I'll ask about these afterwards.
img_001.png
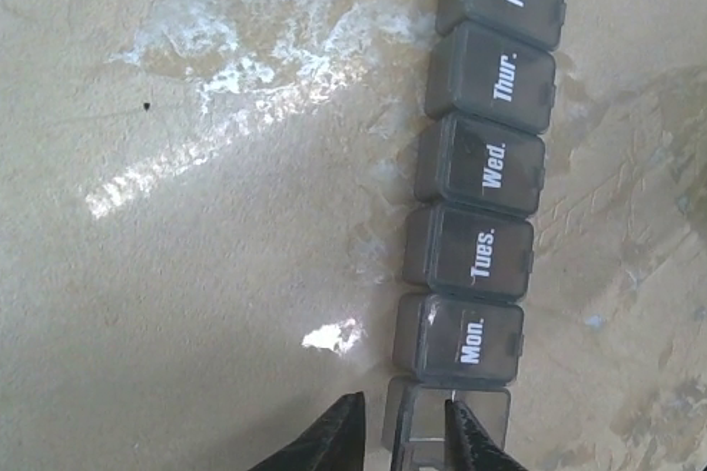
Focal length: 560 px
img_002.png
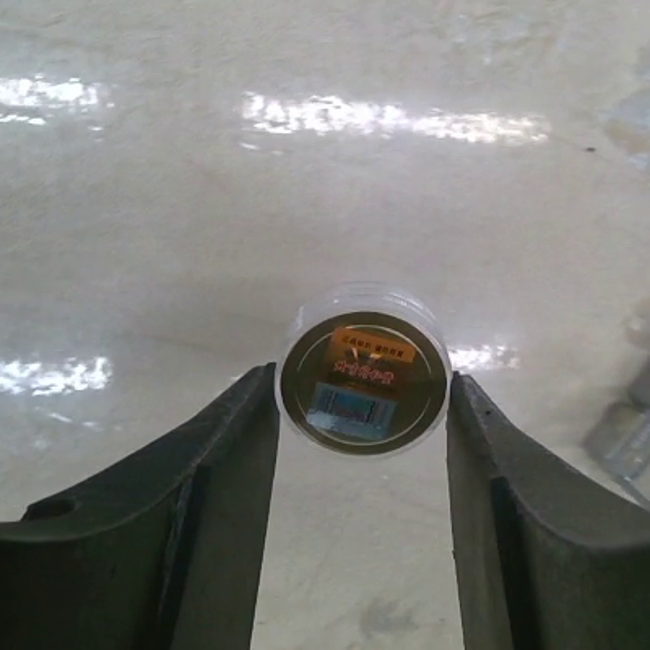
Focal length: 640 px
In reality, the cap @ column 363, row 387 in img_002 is 3.6cm wide.
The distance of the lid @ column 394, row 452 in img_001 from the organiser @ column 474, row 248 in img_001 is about 7.1cm.
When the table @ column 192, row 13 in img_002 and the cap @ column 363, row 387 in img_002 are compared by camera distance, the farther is the table.
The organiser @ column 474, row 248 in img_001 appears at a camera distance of 17.8cm.
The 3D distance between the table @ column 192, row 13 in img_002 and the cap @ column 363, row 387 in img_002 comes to 13.2cm.
